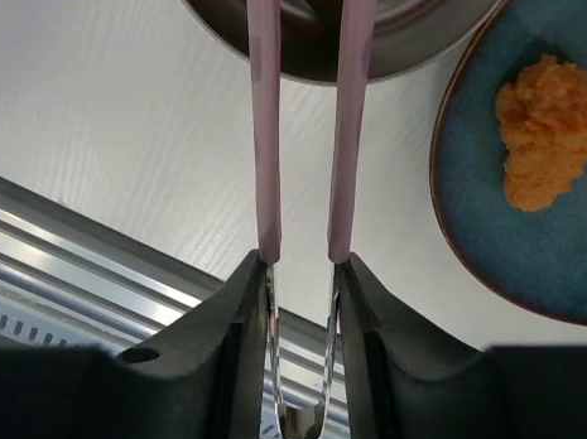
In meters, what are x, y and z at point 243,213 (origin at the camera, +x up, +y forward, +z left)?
(0.003, 0.273, 0.028)

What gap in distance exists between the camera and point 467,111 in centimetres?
19.1

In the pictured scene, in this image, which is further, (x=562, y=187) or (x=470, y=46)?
(x=562, y=187)

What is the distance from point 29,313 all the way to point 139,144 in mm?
179

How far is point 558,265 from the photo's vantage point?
0.802 ft

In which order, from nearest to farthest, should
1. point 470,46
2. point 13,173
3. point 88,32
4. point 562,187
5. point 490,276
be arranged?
point 470,46 < point 562,187 < point 88,32 < point 490,276 < point 13,173

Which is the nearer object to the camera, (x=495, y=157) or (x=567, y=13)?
(x=567, y=13)

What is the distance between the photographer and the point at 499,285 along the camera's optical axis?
244mm

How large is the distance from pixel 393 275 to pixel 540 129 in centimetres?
13.7

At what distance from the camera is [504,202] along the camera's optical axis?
0.739 feet

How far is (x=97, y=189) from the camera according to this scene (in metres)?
0.276

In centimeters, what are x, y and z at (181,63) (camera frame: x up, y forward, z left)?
(7.1, 22.2, 5.1)

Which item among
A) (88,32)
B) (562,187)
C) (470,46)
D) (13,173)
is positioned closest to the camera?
(470,46)

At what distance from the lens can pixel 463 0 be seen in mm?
156

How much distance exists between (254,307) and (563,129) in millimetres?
128

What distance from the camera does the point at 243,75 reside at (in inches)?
8.71

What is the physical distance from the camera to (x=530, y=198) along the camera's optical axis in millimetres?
206

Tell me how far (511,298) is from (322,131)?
0.417ft

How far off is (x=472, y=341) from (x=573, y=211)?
0.119m

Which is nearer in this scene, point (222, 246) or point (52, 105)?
point (52, 105)

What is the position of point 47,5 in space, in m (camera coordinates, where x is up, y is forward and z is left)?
(0.093, 0.213, 0.107)

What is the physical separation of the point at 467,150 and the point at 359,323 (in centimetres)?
13.6

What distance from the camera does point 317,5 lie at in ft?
0.589
